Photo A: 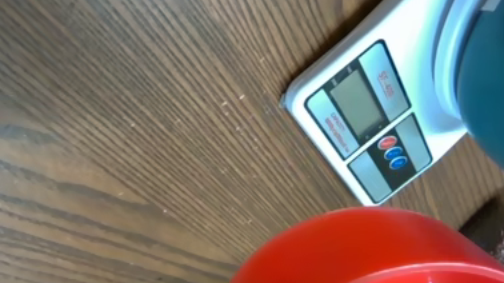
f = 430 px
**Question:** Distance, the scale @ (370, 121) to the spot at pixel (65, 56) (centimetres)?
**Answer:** 18.2 cm

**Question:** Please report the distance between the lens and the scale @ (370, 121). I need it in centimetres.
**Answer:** 27.7 cm

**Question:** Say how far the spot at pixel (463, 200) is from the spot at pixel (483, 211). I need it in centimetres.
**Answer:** 5.9 cm

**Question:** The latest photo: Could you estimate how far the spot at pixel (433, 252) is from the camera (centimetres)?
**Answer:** 7.8 cm

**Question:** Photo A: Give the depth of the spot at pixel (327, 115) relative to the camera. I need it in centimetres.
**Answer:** 25.8 cm

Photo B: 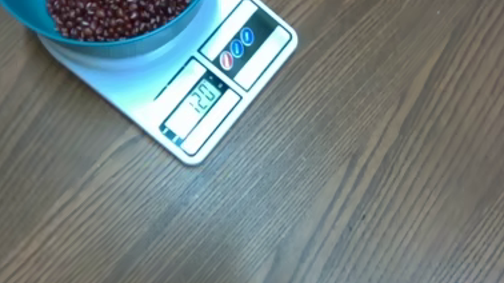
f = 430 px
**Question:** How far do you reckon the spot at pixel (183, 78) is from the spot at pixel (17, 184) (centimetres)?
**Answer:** 16.4 cm

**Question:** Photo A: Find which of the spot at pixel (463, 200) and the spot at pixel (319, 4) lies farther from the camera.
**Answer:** the spot at pixel (463, 200)

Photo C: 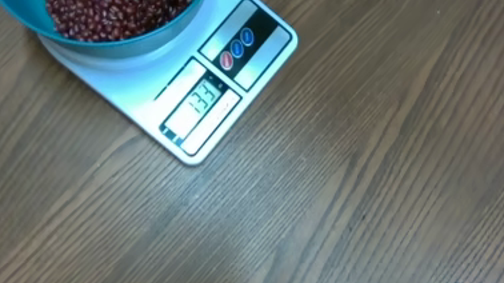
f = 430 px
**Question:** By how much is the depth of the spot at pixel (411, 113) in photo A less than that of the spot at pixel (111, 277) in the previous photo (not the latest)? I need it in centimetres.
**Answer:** 5.1 cm

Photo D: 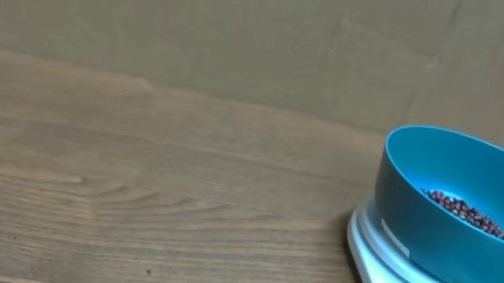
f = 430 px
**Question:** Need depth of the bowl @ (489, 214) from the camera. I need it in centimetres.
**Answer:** 41.4 cm

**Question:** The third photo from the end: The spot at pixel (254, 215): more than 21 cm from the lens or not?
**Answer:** yes

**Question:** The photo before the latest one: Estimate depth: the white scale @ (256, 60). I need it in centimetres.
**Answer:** 37.9 cm

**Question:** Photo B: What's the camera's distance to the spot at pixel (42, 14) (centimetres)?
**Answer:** 33.2 cm

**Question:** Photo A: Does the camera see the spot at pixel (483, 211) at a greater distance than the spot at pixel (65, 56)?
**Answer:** yes

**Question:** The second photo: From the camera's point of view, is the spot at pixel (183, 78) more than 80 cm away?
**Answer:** no

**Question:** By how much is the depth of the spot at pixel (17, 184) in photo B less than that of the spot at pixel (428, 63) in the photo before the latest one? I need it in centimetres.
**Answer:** 6.5 cm

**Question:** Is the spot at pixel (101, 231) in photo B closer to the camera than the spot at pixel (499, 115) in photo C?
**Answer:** yes

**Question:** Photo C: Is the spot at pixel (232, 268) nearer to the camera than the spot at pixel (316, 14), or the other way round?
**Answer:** the spot at pixel (232, 268)

